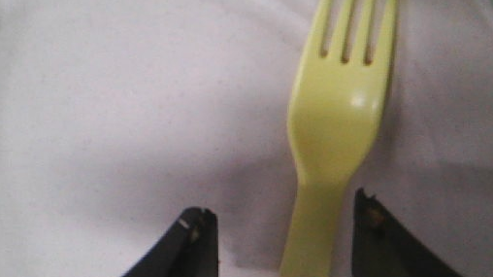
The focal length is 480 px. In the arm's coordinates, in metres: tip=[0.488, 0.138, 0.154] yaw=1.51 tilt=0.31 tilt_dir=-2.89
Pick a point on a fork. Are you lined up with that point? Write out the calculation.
Fork: at (340, 91)
Going straight down, the gripper lands at: (290, 223)
Error right in the picture ≈ 0.014 m
Error up in the picture ≈ 0.036 m
Picture right, in the arm's axes = (cos(yaw), sin(yaw)) = (cos(1.51), sin(1.51)) = (0.061, 0.998)
Picture up, in the arm's axes = (-sin(yaw), cos(yaw)) = (-0.998, 0.061)
Move = error right × picture right + error up × picture up = 0.014 × (0.061, 0.998) + 0.036 × (-0.998, 0.061) = (-0.035, 0.016) m
Goal = tip + move = (0.488, 0.138) + (-0.035, 0.016) = (0.453, 0.154) m
Distance to move = √((-0.035)² + 0.016²) = 0.038 m
Lined up (within 0.02 m)? 0.038 ≥ 0.02, so no
